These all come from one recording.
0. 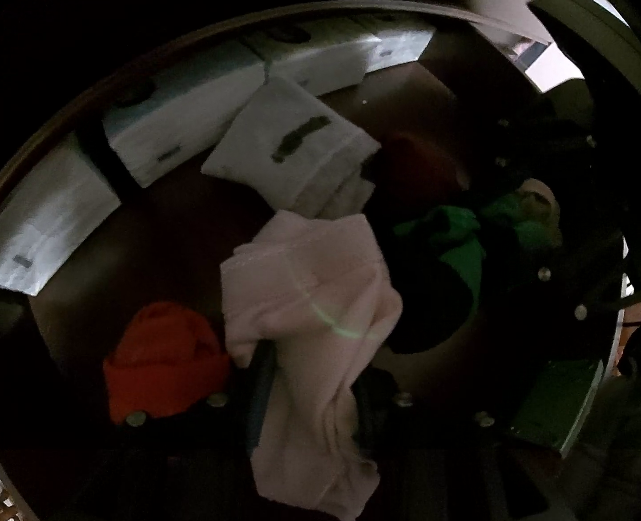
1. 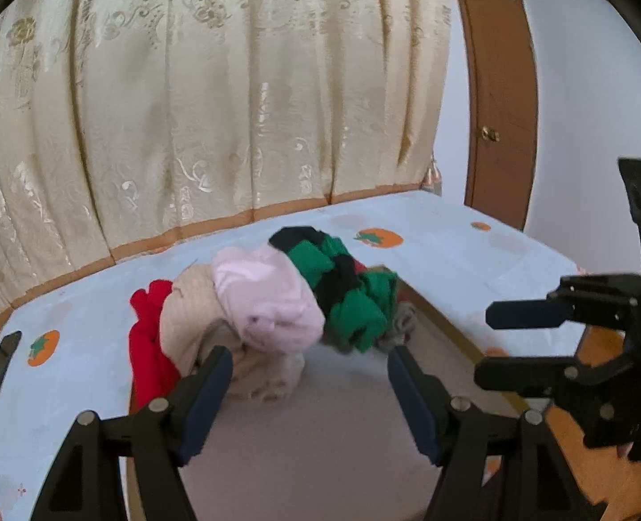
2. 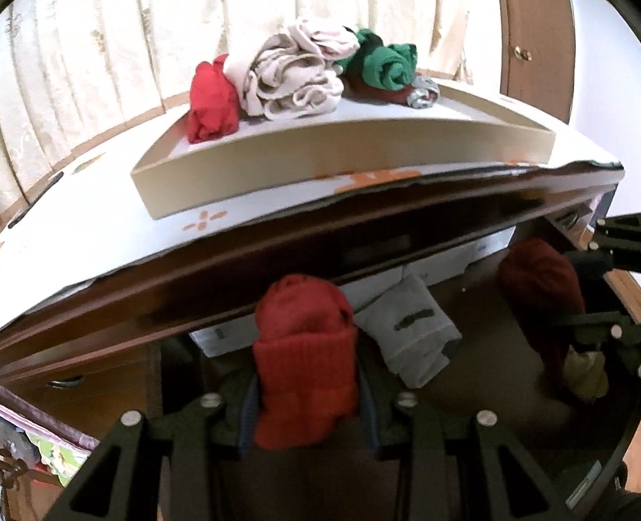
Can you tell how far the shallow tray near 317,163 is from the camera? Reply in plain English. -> 13.2 cm, roughly.
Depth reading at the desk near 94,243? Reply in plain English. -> Around 11.8 cm.
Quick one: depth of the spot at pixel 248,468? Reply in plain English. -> It's 15.7 cm away.
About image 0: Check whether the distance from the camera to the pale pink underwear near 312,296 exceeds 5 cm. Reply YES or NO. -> YES
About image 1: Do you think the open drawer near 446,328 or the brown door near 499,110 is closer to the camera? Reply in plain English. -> The nearer one is the open drawer.
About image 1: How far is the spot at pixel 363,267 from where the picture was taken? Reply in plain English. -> Its depth is about 28.8 cm.
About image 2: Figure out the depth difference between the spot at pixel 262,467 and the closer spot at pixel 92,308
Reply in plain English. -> I'd say 6.3 cm.
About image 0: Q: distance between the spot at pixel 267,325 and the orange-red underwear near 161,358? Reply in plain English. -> Around 4.8 cm, point to point.
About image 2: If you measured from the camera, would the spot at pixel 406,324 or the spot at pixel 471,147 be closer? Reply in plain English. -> The spot at pixel 471,147, by the look of it.
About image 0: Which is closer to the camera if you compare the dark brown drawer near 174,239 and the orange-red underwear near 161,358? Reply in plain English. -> The orange-red underwear is closest.
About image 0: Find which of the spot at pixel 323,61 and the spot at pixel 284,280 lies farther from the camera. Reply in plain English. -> Farther: the spot at pixel 323,61
